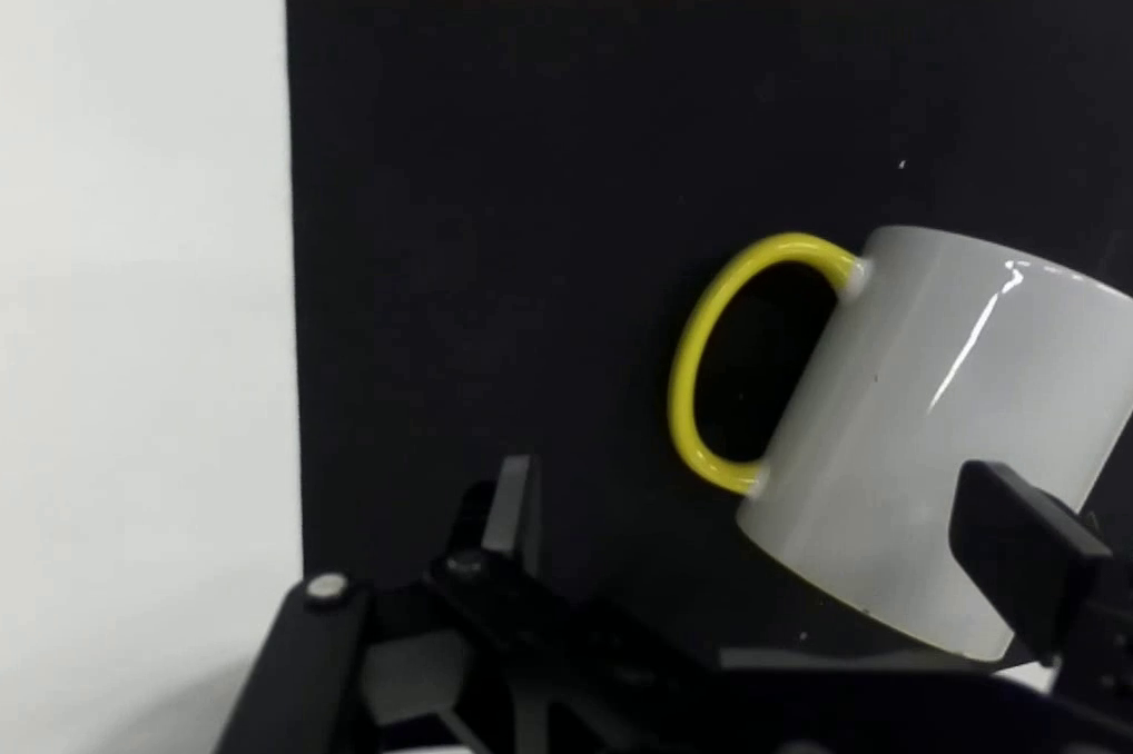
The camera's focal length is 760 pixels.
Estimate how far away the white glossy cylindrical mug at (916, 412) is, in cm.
19.6
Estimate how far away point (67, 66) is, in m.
0.156
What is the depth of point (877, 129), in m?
0.235
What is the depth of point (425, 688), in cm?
11.1
